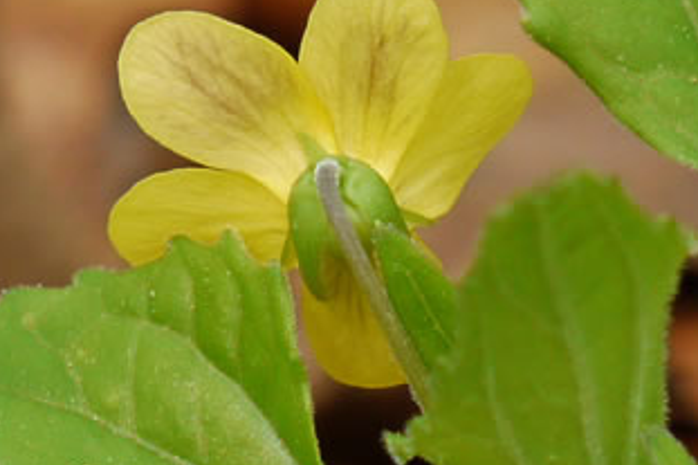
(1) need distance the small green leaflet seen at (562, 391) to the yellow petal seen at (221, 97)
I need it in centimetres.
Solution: ~3.0 cm.
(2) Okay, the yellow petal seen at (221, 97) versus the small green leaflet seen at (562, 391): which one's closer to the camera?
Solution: The small green leaflet.
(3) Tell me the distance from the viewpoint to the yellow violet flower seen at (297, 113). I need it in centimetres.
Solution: ~12.9 cm.
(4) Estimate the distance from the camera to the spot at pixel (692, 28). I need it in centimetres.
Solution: ~13.5 cm.
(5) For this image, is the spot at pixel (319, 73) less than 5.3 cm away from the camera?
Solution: No.
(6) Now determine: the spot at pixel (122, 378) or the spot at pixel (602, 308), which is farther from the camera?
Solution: The spot at pixel (122, 378).
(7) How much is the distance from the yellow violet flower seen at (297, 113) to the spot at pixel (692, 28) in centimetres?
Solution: ~1.9 cm.
